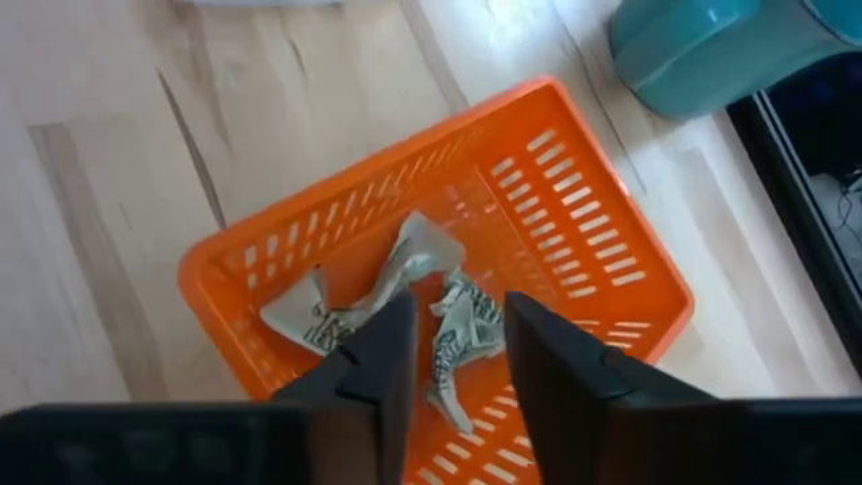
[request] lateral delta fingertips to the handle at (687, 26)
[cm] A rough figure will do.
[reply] Right 12cm
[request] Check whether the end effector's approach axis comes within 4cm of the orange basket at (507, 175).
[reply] Yep
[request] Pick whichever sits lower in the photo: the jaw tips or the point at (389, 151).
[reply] The jaw tips
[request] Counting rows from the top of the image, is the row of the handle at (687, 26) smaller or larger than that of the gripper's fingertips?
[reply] Smaller
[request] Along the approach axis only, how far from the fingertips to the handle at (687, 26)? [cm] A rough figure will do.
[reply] 14cm
